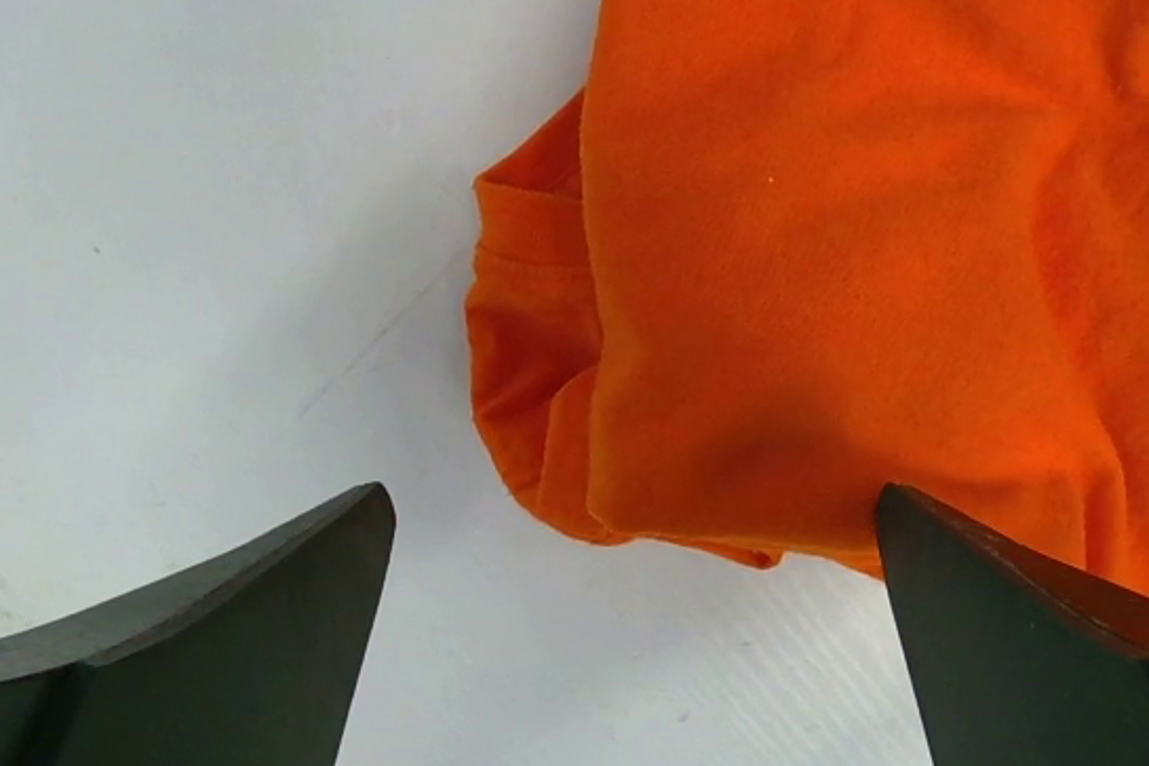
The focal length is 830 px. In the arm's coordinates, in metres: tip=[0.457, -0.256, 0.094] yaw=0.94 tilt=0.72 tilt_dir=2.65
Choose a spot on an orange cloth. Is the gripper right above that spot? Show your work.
Orange cloth: at (918, 193)
Where the gripper would land: (635, 490)
Gap right in the image ≈ 0.050 m
Gap up in the image ≈ 0.055 m
Image right, in the arm's axes = (cos(yaw), sin(yaw)) = (cos(0.94), sin(0.94)) = (0.590, 0.808)
Image up, in the arm's axes = (-sin(yaw), cos(yaw)) = (-0.808, 0.590)
Move = gap right × image right + gap up × image up = 0.050 × (0.590, 0.808) + 0.055 × (-0.808, 0.590) = (-0.015, 0.073) m
Target = tip + move = (0.457, -0.256) + (-0.015, 0.073) = (0.442, -0.183) m
Length of the move = √((-0.015)² + 0.073²) = 0.075 m
Lined up (within 0.02 m)? 0.075 ≥ 0.02, so no
